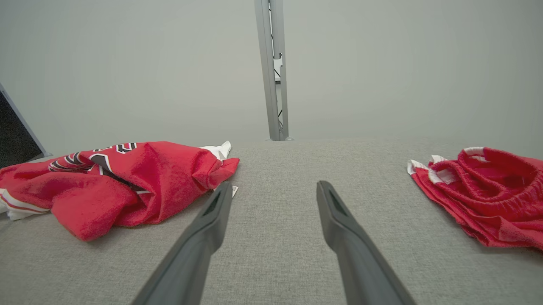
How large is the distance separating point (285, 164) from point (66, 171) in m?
0.278

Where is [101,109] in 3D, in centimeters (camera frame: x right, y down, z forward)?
(-59.4, -14.8, 73.4)

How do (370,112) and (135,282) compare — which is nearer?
(135,282)

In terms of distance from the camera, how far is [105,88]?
694 mm

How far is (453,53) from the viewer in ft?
1.760

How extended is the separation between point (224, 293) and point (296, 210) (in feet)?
0.344

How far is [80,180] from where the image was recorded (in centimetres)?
23.0

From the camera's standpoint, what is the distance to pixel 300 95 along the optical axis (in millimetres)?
649

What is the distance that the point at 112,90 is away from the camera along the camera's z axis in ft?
2.284

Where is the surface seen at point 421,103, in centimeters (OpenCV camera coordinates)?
(45.1, -14.2, 61.0)

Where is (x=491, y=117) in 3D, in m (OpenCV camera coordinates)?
(0.669, -0.102, 0.601)

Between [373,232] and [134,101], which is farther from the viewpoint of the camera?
[134,101]

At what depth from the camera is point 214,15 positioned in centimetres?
56.3

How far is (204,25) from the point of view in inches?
22.71

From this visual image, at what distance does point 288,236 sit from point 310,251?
25mm

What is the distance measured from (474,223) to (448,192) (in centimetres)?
4.6

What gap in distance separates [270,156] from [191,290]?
0.294m

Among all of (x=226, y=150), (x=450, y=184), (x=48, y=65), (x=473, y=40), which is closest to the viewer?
(x=450, y=184)

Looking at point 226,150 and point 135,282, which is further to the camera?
point 226,150

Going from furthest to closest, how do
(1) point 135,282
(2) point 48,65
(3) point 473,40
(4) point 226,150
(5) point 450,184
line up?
(2) point 48,65 → (3) point 473,40 → (4) point 226,150 → (5) point 450,184 → (1) point 135,282

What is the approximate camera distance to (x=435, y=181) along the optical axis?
24.4cm

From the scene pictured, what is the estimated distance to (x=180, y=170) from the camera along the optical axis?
0.721 feet

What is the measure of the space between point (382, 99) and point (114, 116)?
0.899m
